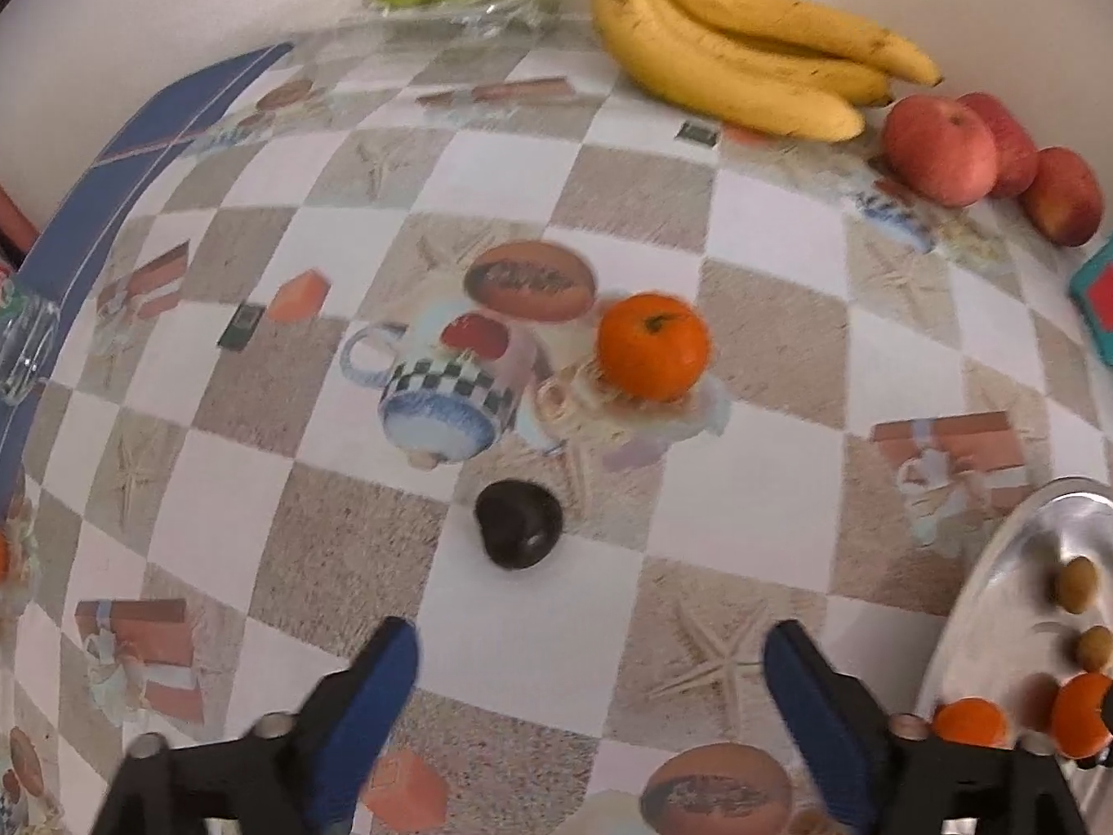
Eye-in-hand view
For the metal bowl at x=996, y=663 to end up horizontally centred in the image, which way sideways does it need to move? Format: JSON
Answer:
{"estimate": "left"}
The dark round fruit at x=520, y=519 wider than 4.6 centimeters? Format: JSON
Answer:
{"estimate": false}
From the dark round fruit at x=520, y=519 to the mug at x=461, y=371: what is the 3D move in camera-relative left/right, up/down and forward/back? Measure in cm. Count right and up and forward as positive. Format: JSON
Answer:
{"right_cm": -2.6, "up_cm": 5.1, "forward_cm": 3.0}
As the frame is displayed, does the dark round fruit at x=520, y=519 sit down or up from the metal bowl at x=996, y=663? Format: JSON
Answer:
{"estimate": "up"}
